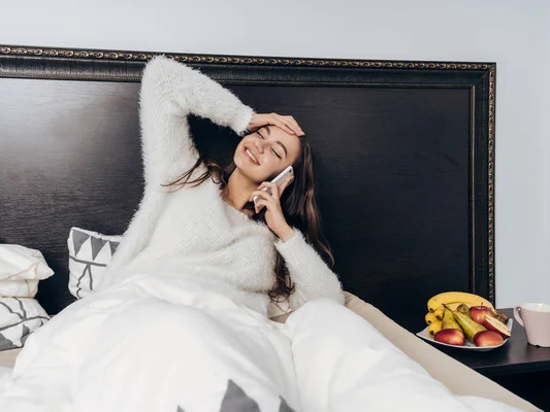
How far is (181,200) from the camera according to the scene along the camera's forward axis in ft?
5.43

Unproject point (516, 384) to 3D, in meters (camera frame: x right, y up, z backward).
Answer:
(0.76, -0.56, -1.61)

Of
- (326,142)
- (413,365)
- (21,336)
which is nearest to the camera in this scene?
(413,365)

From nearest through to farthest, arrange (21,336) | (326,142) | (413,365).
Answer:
(413,365) → (21,336) → (326,142)

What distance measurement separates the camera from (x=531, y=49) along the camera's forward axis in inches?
85.8

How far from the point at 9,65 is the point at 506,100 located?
191 centimetres

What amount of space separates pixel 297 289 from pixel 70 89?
1.03m

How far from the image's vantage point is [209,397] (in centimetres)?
79

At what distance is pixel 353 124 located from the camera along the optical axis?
1975mm

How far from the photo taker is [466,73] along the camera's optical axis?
6.73 ft

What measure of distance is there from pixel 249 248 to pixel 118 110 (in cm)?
67

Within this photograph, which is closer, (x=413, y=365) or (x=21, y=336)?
(x=413, y=365)

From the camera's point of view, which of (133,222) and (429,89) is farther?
(429,89)

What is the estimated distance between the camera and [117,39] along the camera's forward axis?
1804 millimetres

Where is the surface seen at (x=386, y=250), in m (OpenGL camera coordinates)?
(0.44, -0.18, -2.03)

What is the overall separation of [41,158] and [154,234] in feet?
1.61

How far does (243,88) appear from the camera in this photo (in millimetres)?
1876

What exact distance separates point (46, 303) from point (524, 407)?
4.81 feet

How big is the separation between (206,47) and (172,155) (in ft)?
1.56

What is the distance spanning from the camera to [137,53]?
1.77m

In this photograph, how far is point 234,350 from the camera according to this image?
89cm

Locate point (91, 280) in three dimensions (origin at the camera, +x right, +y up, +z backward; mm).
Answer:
(-592, -241, -1657)
